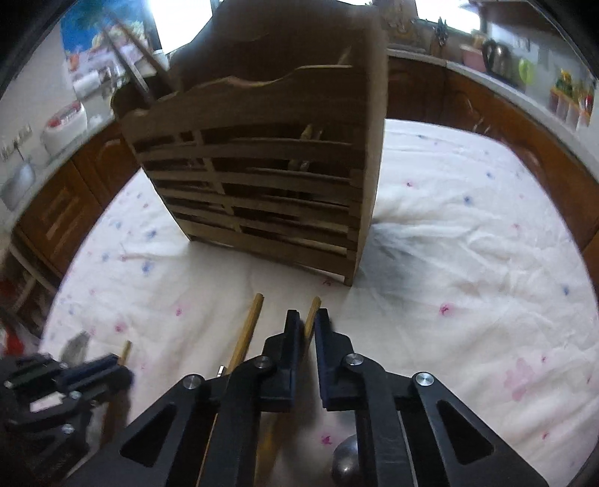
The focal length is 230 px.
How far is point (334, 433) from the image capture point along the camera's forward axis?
0.089m

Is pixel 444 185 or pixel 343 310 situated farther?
pixel 444 185

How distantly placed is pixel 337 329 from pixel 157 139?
0.146 m

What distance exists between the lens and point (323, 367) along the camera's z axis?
0.079 metres

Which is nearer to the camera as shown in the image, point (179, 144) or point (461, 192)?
point (179, 144)

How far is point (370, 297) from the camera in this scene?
0.131 meters

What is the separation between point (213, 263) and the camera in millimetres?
159

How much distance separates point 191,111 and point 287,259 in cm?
10.1

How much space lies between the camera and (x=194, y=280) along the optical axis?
0.500 ft

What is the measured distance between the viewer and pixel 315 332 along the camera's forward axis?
104 mm

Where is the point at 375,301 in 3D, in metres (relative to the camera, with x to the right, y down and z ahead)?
(0.042, 0.026, 0.129)

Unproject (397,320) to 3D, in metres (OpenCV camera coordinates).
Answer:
(0.053, 0.036, 0.120)

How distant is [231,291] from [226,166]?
0.081 meters

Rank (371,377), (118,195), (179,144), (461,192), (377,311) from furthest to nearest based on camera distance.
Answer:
1. (118,195)
2. (461,192)
3. (377,311)
4. (179,144)
5. (371,377)

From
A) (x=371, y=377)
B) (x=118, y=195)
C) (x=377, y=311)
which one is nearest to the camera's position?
(x=371, y=377)

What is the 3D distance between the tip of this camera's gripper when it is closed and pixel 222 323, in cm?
5.1

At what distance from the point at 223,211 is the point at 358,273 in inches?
3.58

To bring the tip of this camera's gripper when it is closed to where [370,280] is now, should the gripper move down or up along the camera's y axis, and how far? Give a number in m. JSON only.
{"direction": "up", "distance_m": 0.022}

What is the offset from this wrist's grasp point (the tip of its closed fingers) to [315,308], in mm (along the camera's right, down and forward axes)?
(5, -7, 0)

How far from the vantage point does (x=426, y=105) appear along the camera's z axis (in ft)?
2.533

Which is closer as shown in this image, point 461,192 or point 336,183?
point 336,183

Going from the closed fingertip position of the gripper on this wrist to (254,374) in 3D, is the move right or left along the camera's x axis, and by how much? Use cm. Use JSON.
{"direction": "left", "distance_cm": 1.8}

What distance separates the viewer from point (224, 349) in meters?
0.121

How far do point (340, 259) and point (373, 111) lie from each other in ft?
0.256

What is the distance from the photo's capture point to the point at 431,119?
0.819 metres

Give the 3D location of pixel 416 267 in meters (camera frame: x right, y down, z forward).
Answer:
(0.074, 0.007, 0.139)
